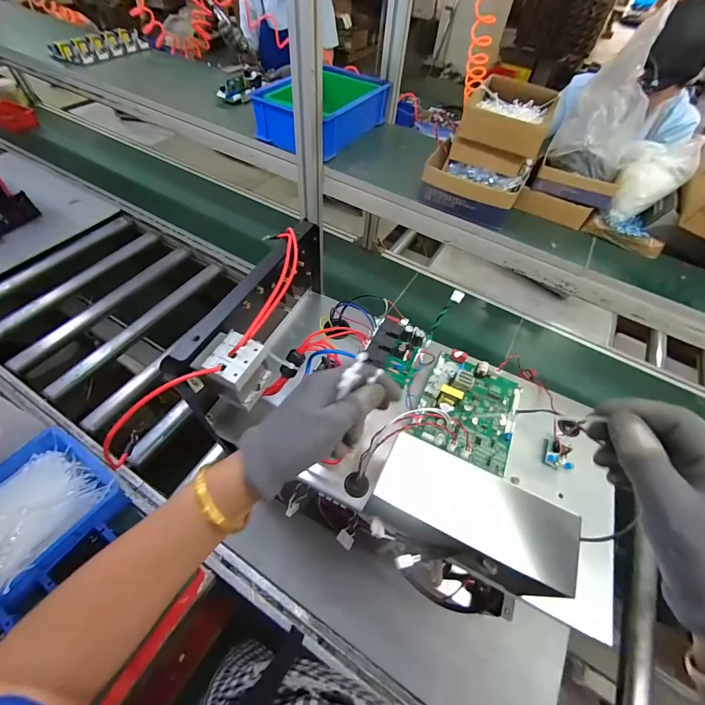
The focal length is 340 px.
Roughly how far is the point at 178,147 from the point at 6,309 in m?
0.995

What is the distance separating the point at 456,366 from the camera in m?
0.499

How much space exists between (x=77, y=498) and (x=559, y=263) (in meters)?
0.956

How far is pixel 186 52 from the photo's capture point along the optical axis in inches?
60.68

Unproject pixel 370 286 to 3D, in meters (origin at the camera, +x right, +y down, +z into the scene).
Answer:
(0.063, -0.227, 1.161)

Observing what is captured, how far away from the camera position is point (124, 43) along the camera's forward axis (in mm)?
1098

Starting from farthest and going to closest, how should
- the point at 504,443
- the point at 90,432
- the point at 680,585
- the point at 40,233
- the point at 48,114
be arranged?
the point at 48,114, the point at 40,233, the point at 90,432, the point at 504,443, the point at 680,585

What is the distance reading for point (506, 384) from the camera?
1.615 ft

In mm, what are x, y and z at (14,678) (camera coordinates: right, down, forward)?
(-224, 216, 225)

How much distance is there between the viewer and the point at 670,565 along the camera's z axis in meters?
0.217

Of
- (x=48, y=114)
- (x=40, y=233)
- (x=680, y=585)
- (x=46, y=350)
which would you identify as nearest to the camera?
(x=680, y=585)

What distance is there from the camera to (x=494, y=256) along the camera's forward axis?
0.657 meters

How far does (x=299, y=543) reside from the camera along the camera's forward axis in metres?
0.681

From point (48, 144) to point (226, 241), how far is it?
1.184 m

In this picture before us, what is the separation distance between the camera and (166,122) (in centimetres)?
92.3

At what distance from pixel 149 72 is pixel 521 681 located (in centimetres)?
184.6

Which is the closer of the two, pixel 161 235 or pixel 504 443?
pixel 504 443

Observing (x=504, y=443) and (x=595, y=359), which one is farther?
(x=595, y=359)

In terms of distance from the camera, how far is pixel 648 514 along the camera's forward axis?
8.83 inches

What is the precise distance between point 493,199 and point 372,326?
330 mm

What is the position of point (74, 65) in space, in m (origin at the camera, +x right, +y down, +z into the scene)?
(-0.848, -0.874, 1.032)

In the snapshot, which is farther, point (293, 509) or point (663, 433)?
point (293, 509)

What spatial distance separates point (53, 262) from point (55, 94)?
1500 mm
